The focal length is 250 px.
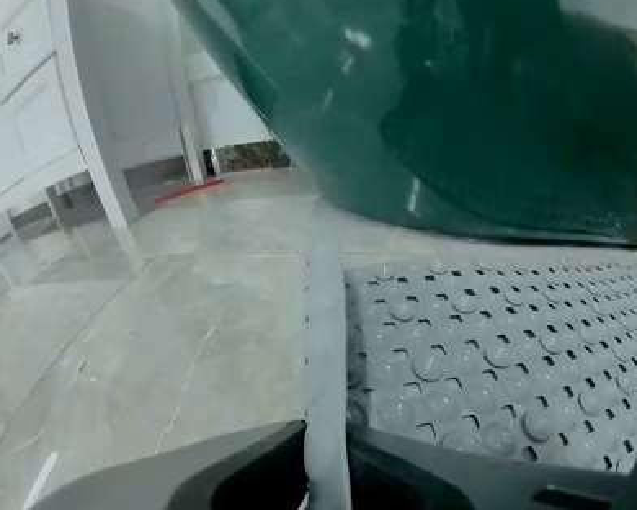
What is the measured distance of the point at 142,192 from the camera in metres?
0.838

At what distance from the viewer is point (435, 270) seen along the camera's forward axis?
0.235m

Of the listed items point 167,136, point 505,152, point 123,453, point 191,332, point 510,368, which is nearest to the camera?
point 123,453

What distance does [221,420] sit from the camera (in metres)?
0.125

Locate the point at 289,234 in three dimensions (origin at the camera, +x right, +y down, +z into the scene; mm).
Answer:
(-40, -29, 347)

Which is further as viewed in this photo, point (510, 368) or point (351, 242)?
point (351, 242)

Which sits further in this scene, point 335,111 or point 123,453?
point 335,111

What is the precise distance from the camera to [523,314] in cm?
17.5

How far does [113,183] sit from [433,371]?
66.1 cm

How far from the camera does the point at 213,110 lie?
2.504 feet

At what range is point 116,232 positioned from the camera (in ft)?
1.535

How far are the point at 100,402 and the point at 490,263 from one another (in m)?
0.387

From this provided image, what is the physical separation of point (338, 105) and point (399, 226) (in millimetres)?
176

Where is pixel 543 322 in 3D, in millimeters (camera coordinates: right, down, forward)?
(194, 49, 165)

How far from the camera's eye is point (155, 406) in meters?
0.132

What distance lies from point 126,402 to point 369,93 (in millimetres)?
357

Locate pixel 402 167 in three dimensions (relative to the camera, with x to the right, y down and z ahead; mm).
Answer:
(98, -105, 287)

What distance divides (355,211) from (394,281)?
182mm

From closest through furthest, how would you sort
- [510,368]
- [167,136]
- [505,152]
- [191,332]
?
1. [510,368]
2. [191,332]
3. [505,152]
4. [167,136]

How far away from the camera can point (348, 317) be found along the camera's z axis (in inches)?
7.46

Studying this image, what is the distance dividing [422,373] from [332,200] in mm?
316

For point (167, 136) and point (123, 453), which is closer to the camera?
point (123, 453)

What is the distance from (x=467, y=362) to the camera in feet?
0.468
